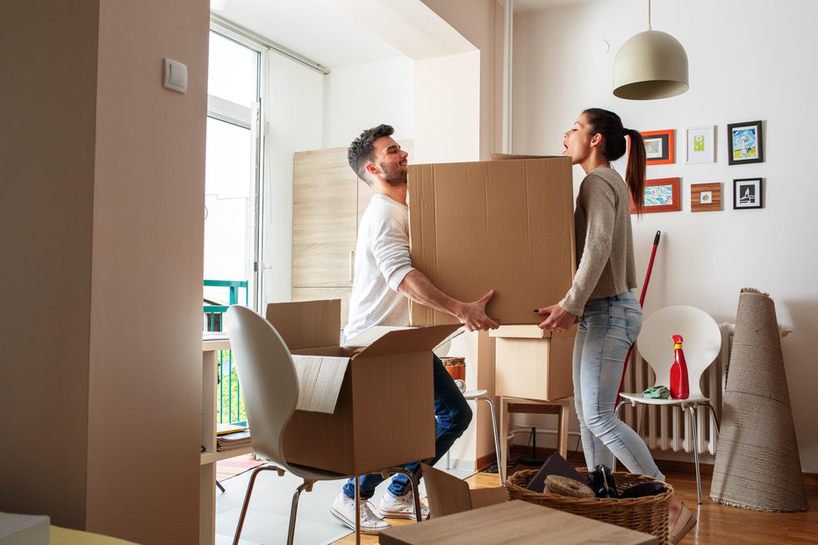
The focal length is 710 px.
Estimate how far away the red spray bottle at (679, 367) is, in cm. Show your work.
Edge pixels: (679, 334), (679, 400)
Physical size ≈ 29.7 cm
Size in pixels = 400 − 334 = 66 px
Depth = focal length × physical size ÷ size in pixels = 710 × 29.7 ÷ 66 = 319.5 cm
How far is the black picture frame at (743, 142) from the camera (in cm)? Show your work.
Edge pixels: (745, 122), (745, 164)
Physical size ≈ 21.0 cm
Size in pixels = 164 − 122 = 42 px
Depth = focal length × physical size ÷ size in pixels = 710 × 21.0 ÷ 42 = 355.0 cm
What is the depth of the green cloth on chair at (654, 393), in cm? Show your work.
Edge pixels: (641, 392), (669, 392)
Physical size ≈ 12.7 cm
Size in pixels = 669 − 641 = 28 px
Depth = focal length × physical size ÷ size in pixels = 710 × 12.7 ÷ 28 = 322.0 cm
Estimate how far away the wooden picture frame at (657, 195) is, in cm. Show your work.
Edge pixels: (638, 211), (680, 178)
Physical size ≈ 28.5 cm
Size in pixels = √((680 − 638)² + (211 − 178)²) = 53 px
Depth = focal length × physical size ÷ size in pixels = 710 × 28.5 ÷ 53 = 381.8 cm
